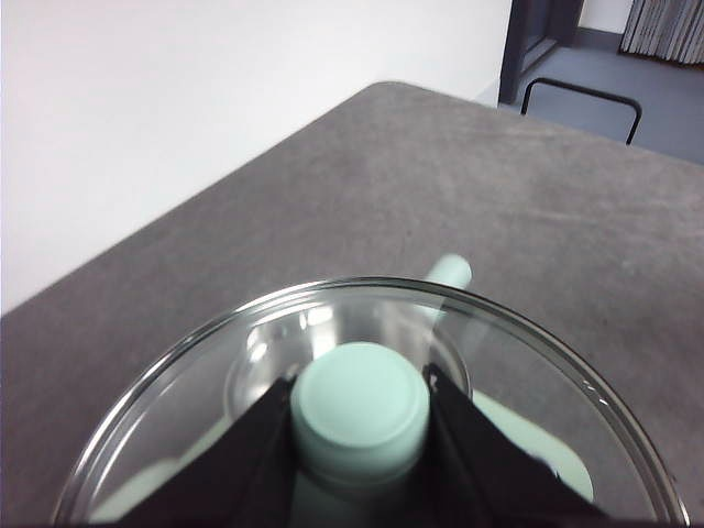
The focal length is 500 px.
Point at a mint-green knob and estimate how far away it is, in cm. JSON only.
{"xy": [360, 400], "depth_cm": 10.3}
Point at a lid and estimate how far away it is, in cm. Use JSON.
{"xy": [534, 387], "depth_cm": 16.6}
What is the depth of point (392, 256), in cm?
59.9
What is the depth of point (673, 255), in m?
0.593
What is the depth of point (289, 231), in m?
0.632
